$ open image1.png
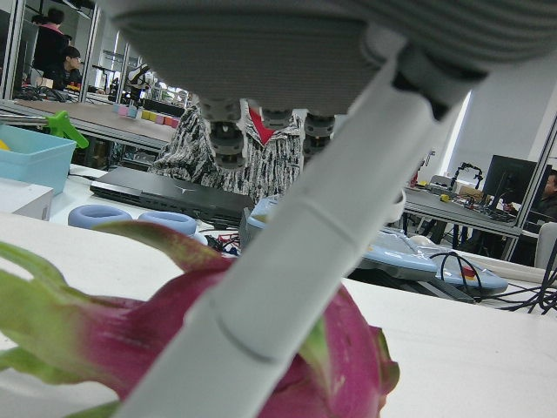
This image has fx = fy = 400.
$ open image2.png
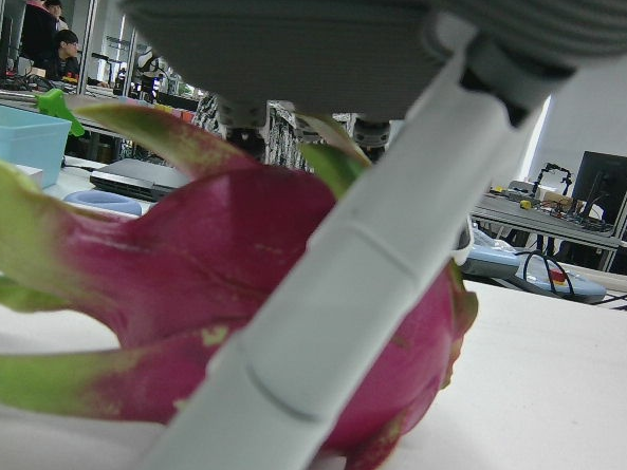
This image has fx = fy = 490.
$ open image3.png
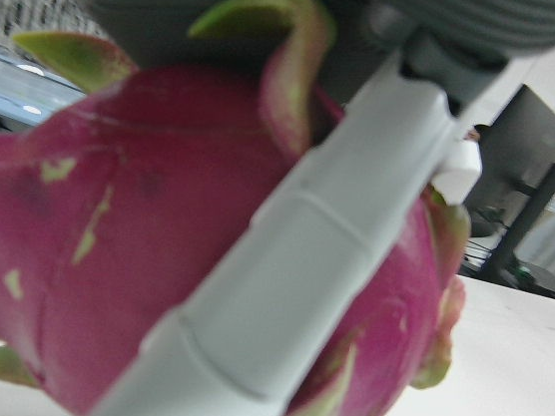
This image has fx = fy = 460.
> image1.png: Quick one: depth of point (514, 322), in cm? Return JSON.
{"answer_cm": 50.2}
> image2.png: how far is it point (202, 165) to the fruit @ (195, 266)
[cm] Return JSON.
{"answer_cm": 3.2}
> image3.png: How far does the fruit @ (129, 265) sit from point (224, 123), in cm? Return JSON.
{"answer_cm": 3.2}
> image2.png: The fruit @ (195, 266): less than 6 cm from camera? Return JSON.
{"answer": false}
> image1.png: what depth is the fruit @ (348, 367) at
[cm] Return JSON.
{"answer_cm": 14.0}
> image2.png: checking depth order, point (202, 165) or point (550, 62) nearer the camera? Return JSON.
{"answer": "point (550, 62)"}
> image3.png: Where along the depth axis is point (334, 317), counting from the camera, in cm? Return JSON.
{"answer_cm": 7.0}
